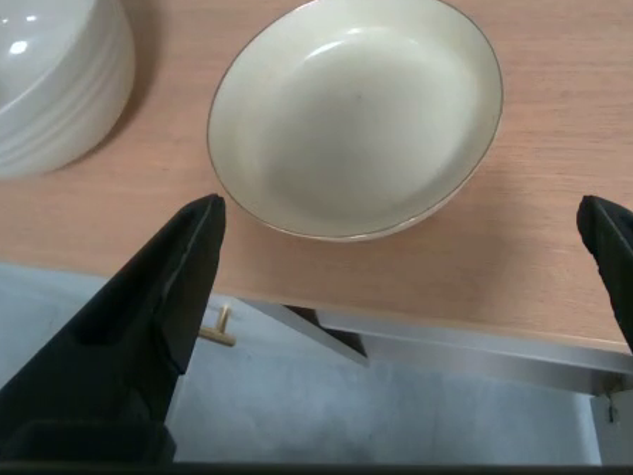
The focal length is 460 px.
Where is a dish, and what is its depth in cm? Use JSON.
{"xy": [356, 114], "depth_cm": 24.8}
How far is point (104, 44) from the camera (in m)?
0.236
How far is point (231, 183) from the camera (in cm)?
22.8
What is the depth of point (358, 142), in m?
0.242
